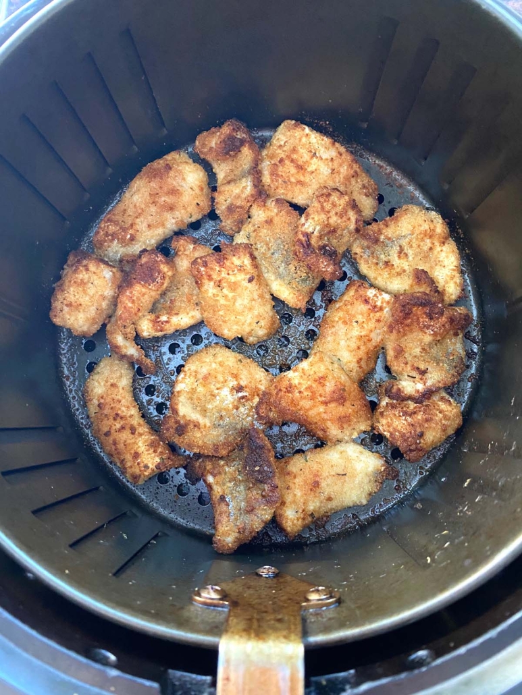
Query: Is the pile of fried nuggets's width under 25 centimeters?
Result: Yes.
Query: The pile of fried nuggets is how far from the camera in centimetres?
Result: Approx. 30.8 centimeters.
Query: How distant is the pile of fried nuggets at (248, 315) from the fried fish piece at (138, 305) in centimetres?
Result: Approx. 5.0 centimeters.
